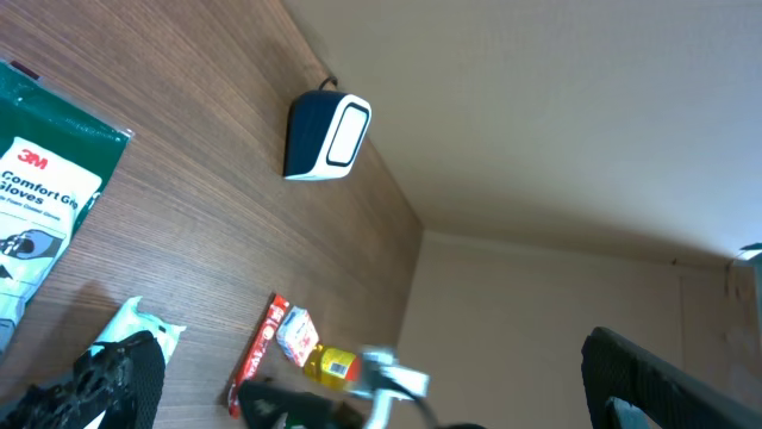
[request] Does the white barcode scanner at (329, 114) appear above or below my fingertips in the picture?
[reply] above
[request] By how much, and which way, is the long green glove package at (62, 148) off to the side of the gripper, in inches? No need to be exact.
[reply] left by 9
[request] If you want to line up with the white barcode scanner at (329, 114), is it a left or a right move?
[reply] left
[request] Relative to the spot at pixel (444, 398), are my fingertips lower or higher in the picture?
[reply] higher
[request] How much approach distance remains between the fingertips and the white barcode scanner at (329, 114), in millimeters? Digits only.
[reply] 399
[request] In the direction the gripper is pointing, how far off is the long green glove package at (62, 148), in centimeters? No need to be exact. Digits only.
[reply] 19
